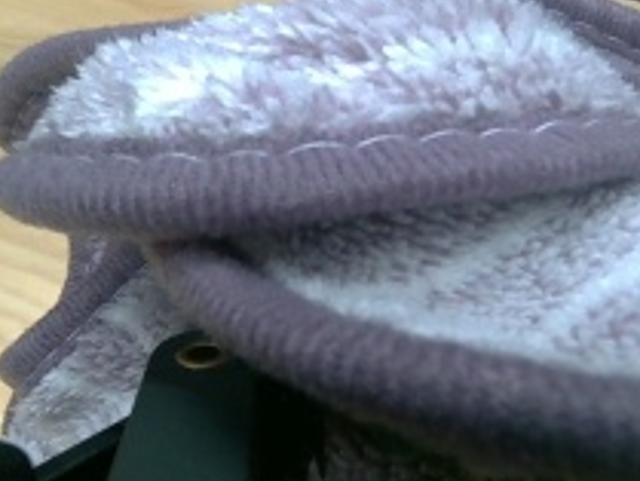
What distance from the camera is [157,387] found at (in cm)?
7.3

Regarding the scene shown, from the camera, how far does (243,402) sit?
7.2 cm

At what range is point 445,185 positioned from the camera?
0.08m

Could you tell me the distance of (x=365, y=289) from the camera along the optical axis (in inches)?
3.04

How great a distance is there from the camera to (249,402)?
0.07 meters

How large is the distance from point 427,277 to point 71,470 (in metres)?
0.04

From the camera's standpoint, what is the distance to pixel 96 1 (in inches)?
14.79

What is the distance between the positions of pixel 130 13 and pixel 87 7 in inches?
0.98

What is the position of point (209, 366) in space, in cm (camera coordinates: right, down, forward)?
(-1.3, 1.5, 7.8)

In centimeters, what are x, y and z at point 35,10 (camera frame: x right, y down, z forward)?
(-15.6, -12.6, 36.3)

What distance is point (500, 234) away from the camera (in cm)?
7.9

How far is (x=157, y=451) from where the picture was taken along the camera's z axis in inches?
2.50

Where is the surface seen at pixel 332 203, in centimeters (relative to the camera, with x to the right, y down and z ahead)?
(0.1, -0.4, 7.5)

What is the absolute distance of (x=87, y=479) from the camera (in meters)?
0.07
